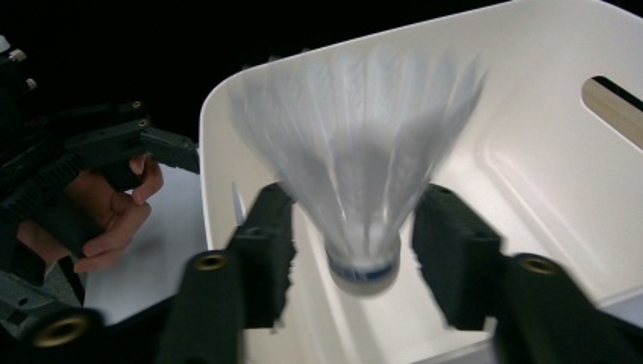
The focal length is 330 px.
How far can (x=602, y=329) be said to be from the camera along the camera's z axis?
0.049 meters

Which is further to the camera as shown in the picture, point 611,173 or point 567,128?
point 567,128

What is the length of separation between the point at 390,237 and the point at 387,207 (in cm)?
1.1

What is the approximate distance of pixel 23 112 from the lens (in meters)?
0.184

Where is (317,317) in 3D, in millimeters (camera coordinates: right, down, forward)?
(-2, 102, 248)

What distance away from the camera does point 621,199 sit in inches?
9.18

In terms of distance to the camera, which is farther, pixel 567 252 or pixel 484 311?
pixel 567 252

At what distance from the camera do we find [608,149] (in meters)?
0.233

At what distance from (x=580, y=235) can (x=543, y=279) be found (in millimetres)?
259

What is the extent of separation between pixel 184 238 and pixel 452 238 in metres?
0.281

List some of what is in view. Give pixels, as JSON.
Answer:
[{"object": "shuttlecock", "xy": [357, 175]}]

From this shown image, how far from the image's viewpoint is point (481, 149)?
0.321m

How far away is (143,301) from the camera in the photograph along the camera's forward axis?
27.2 centimetres

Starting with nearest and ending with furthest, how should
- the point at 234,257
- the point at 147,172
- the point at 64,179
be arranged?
the point at 234,257
the point at 64,179
the point at 147,172

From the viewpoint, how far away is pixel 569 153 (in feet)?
0.857

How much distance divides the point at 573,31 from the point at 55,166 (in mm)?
348

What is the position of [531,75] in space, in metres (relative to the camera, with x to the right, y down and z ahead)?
(0.170, -0.087, 0.263)

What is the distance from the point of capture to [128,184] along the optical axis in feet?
0.741
